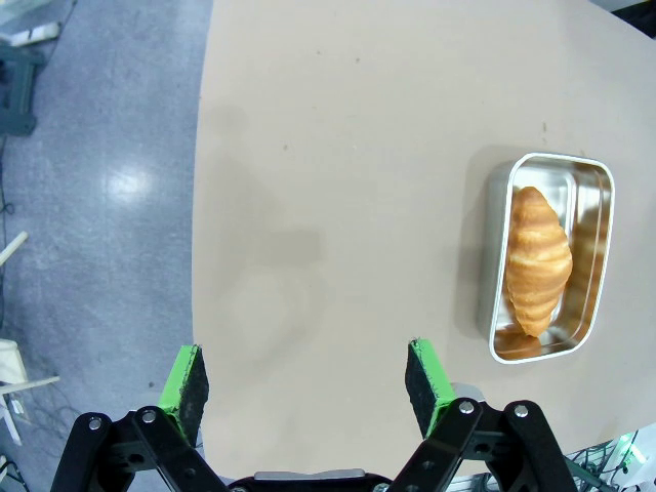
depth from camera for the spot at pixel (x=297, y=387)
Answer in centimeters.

35.1

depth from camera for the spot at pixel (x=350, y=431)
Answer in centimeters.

37.0

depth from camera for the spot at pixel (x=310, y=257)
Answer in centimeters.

32.0

